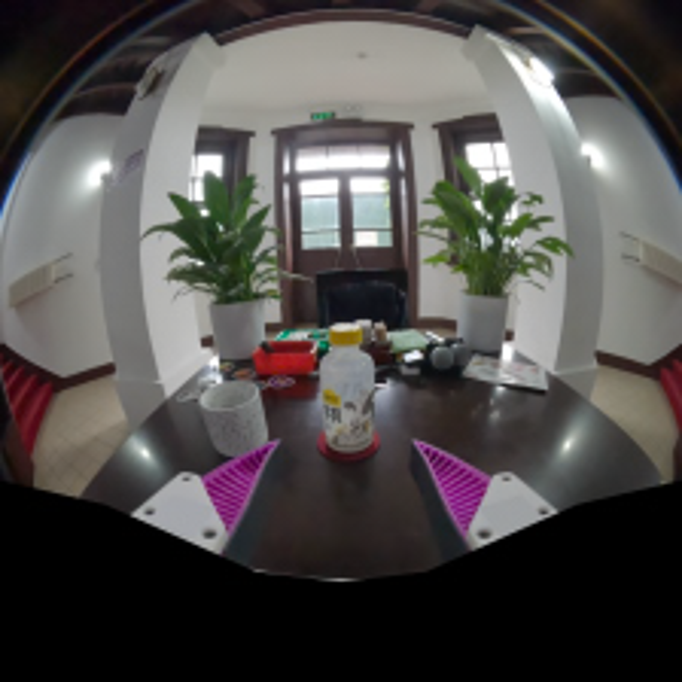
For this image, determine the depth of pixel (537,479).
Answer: about 23 cm
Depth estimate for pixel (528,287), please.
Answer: about 126 cm
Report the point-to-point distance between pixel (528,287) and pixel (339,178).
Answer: about 300 cm
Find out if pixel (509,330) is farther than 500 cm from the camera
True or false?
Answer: false
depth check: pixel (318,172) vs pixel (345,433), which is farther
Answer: pixel (318,172)
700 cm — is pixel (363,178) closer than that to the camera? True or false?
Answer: true
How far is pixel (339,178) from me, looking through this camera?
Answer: about 324 cm
